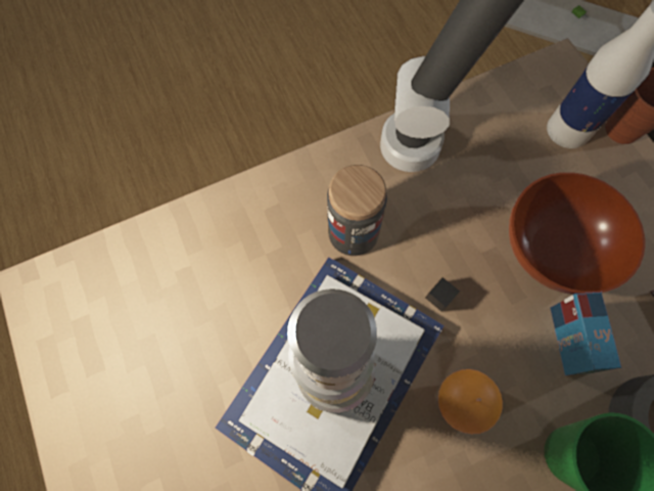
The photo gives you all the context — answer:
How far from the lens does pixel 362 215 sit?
502 mm

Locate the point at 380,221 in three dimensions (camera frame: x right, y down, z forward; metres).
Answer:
(0.061, -0.027, 0.547)

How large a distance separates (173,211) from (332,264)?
0.757 feet

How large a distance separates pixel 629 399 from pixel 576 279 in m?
0.147

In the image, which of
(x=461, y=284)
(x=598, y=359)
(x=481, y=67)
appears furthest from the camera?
(x=481, y=67)

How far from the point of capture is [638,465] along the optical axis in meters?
0.478

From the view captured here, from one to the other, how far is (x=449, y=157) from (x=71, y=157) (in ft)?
4.284

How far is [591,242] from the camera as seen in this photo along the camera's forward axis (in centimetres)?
61.7

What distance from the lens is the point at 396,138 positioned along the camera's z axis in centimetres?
64.1

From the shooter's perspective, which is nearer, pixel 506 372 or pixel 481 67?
pixel 506 372

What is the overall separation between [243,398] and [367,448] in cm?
14.9

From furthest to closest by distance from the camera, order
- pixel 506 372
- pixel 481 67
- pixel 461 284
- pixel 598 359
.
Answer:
pixel 481 67 > pixel 461 284 > pixel 506 372 > pixel 598 359

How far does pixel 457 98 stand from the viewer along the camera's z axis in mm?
704

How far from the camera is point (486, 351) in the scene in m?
0.580

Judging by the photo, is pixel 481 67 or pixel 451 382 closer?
pixel 451 382

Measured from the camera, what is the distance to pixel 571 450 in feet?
1.489

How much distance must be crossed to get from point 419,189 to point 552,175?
0.539ft

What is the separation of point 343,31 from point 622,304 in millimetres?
1388

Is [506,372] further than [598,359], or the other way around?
[506,372]

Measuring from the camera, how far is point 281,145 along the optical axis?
152.2 centimetres

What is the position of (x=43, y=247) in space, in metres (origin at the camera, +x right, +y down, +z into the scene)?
(-0.836, 0.005, 1.417)

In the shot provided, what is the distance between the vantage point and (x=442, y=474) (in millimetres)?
535

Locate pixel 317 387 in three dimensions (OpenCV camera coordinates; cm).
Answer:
(-0.8, 11.8, 40.1)
